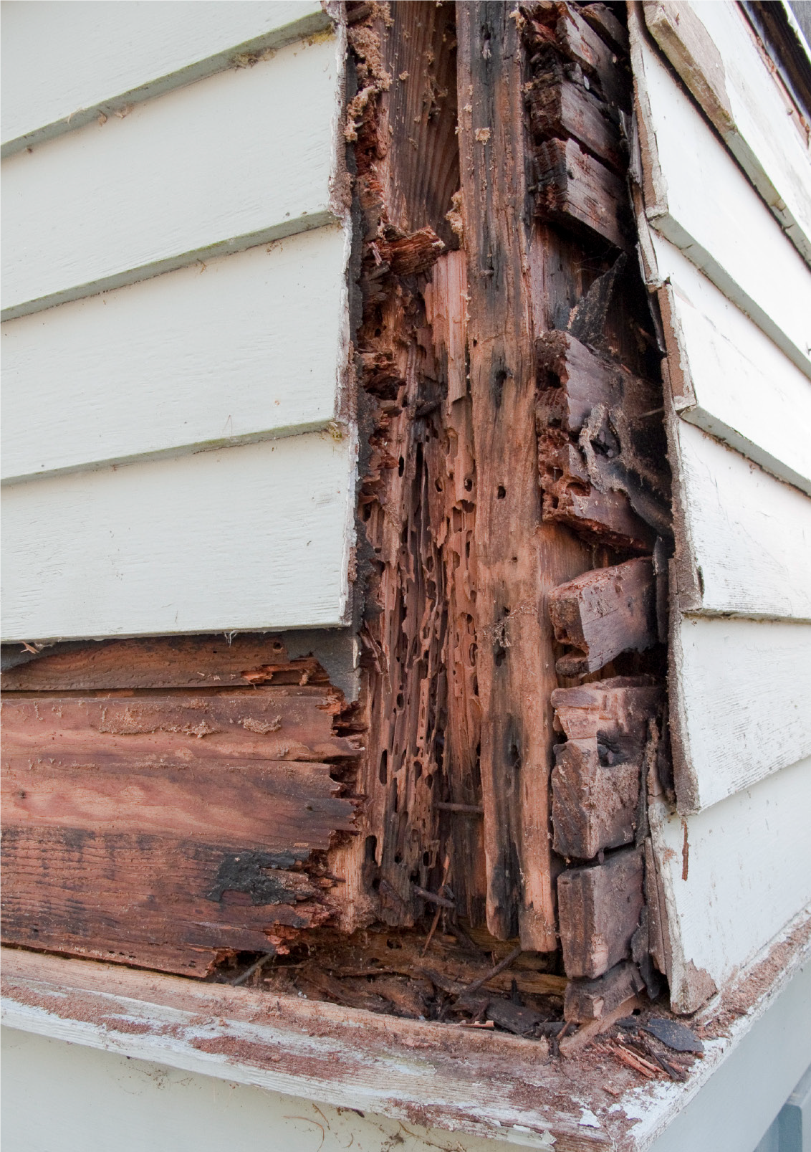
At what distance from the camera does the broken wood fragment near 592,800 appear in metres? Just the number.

0.717

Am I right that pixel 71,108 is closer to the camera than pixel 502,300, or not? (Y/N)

N.

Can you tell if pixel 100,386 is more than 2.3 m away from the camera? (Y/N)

N.

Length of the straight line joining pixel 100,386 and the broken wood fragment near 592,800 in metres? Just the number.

0.529

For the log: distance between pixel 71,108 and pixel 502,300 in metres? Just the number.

0.451

